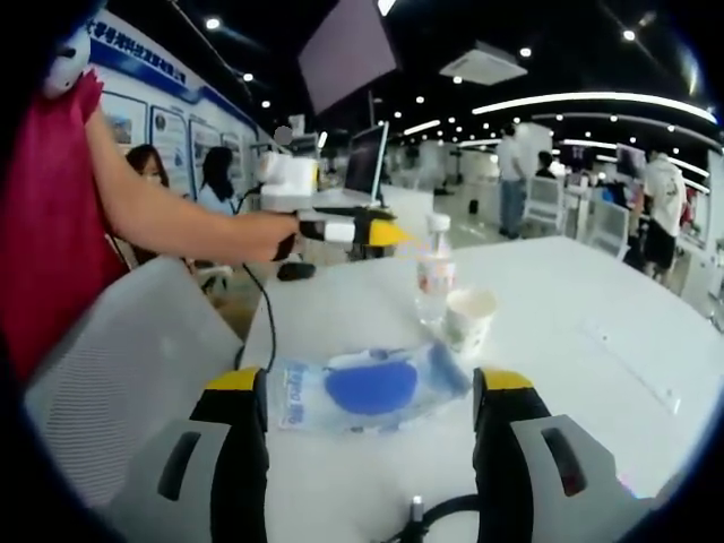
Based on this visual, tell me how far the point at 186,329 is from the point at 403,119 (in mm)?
5513

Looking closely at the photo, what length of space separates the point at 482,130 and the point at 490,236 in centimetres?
294.4

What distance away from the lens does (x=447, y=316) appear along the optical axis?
29.6 centimetres

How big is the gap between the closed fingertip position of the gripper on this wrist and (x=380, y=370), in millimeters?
176

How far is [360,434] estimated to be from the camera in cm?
20.7

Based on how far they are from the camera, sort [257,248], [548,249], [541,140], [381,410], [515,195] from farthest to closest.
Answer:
[541,140] → [515,195] → [548,249] → [257,248] → [381,410]

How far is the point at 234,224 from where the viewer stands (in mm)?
247

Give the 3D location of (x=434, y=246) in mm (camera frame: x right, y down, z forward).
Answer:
(98, -30, 337)

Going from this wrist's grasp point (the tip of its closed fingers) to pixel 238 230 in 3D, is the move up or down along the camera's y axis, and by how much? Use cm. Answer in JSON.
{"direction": "up", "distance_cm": 9.8}

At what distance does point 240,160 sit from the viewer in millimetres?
3504

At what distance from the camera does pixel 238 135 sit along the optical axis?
3.26 meters

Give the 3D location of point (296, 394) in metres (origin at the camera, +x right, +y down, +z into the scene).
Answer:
(-0.081, 0.148, 0.241)

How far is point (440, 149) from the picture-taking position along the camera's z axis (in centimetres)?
468.0

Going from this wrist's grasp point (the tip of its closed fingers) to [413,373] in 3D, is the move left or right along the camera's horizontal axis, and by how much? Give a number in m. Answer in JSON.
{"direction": "right", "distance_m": 0.047}

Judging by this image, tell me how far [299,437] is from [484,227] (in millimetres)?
4127

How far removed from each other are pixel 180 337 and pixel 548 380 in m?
0.47

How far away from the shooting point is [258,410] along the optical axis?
0.08 metres

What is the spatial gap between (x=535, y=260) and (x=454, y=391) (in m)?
0.57

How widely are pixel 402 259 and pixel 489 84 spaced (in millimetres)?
3811

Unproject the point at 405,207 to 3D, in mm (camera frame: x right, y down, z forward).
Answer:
(334, -512, 2017)

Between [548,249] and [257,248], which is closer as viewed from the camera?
[257,248]

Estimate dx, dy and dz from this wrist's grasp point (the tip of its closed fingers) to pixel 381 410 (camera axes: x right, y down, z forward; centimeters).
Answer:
(0.5, 10.0, 9.9)

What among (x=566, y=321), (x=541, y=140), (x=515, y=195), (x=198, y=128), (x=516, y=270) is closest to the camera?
(x=566, y=321)

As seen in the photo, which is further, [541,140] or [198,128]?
[541,140]

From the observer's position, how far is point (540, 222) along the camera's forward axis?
2204 millimetres

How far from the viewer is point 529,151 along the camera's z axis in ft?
8.25

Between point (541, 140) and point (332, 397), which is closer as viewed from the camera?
point (332, 397)
